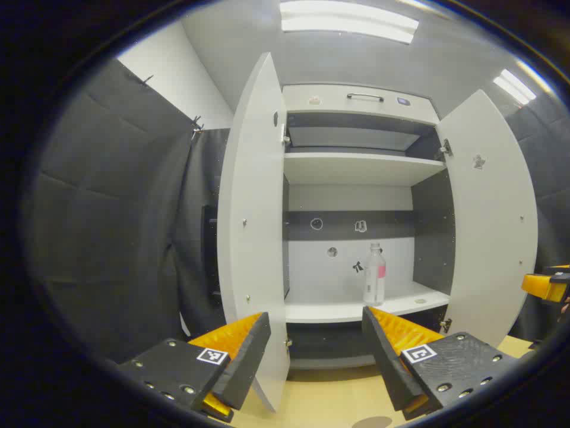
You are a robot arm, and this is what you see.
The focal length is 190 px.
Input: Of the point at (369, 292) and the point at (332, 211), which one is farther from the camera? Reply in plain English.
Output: The farther one is the point at (332, 211).
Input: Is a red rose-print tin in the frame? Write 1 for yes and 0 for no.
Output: 0
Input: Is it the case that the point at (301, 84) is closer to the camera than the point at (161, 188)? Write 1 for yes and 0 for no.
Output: 1
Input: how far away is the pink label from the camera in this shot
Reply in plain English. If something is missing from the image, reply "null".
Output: Somewhere near 17.9 inches.
